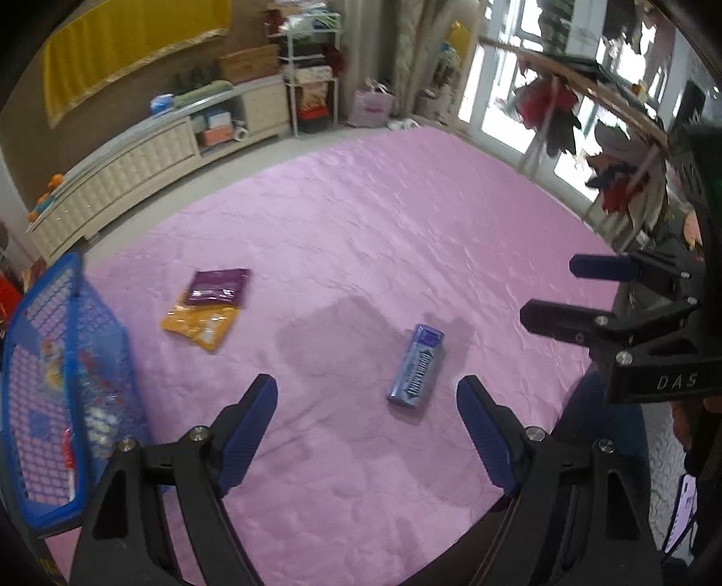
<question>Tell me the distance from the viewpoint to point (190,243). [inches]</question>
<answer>12.5 in</answer>
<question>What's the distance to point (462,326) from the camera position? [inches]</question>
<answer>10.6 in</answer>
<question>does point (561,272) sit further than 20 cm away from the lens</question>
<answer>yes</answer>
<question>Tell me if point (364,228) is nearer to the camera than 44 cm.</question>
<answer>yes</answer>
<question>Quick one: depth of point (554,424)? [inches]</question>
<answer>8.2 in</answer>
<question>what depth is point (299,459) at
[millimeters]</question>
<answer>192 mm</answer>
